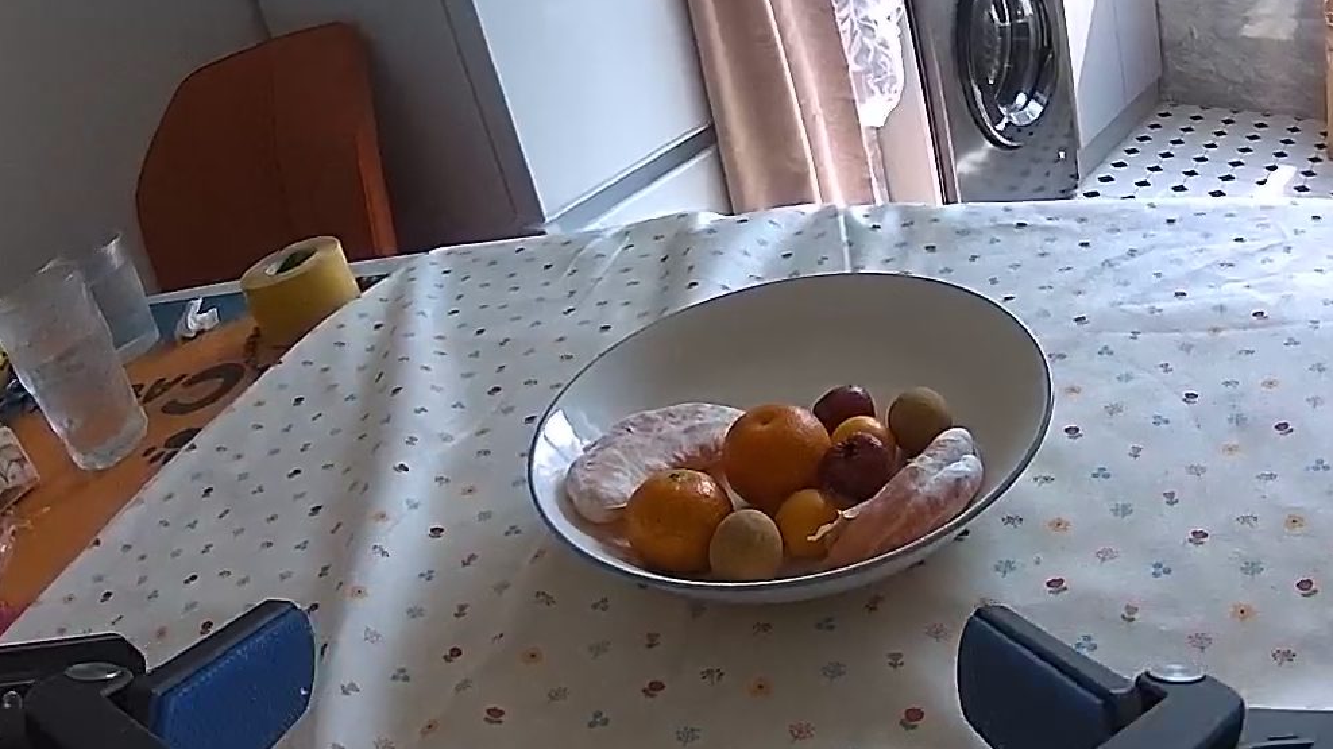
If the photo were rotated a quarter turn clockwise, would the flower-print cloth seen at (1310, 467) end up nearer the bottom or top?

Bottom.

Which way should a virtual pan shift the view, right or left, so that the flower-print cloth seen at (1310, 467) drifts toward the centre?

Right.

